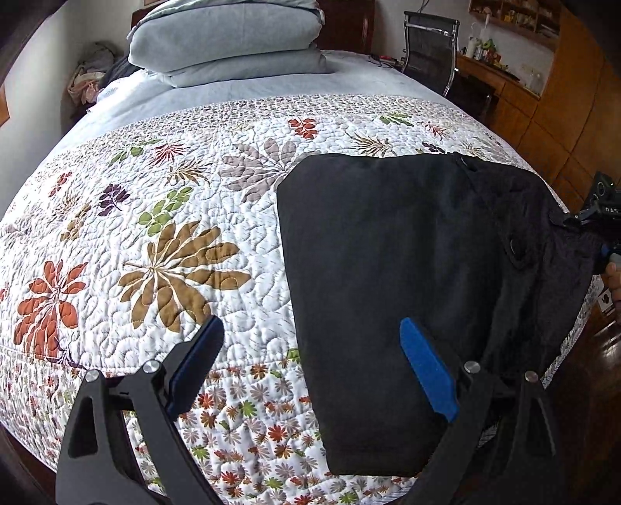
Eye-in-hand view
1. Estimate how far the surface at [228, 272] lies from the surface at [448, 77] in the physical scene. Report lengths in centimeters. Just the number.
149
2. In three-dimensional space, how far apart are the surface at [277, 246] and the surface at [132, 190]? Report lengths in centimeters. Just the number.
29
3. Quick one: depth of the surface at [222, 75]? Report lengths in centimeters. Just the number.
67
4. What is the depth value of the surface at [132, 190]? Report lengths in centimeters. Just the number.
30
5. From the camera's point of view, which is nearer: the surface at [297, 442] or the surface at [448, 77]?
surface at [297, 442]
